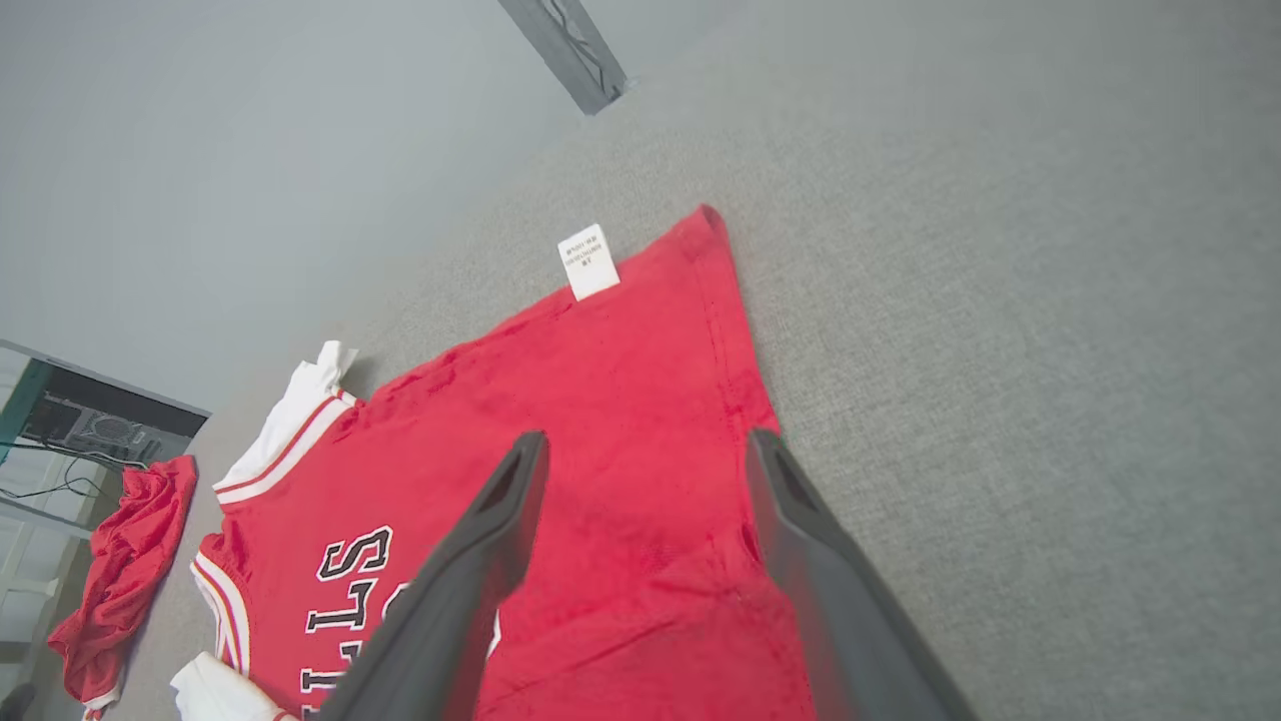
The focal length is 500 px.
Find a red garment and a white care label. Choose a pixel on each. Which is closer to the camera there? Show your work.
Red garment: at (135, 537), depth ≈ 45.6 cm
White care label: at (584, 251), depth ≈ 24.2 cm
Comparison: 24.2 < 45.6
Closer to the camera: white care label
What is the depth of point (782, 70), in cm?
26.1
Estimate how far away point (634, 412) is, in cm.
21.0
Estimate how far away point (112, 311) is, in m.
0.76
